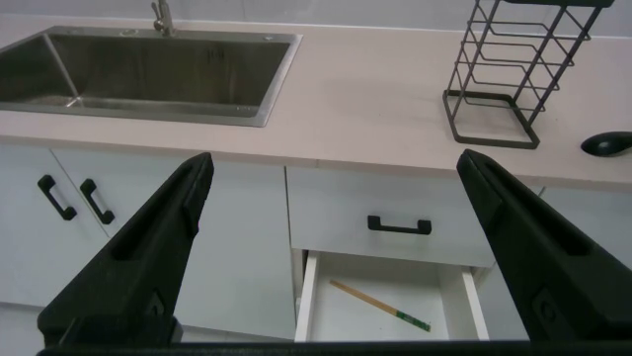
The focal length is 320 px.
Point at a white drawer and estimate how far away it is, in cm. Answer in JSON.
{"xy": [429, 290], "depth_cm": 73.8}
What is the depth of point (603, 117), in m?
0.548
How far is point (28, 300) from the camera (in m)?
0.906
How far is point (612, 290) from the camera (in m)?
0.069
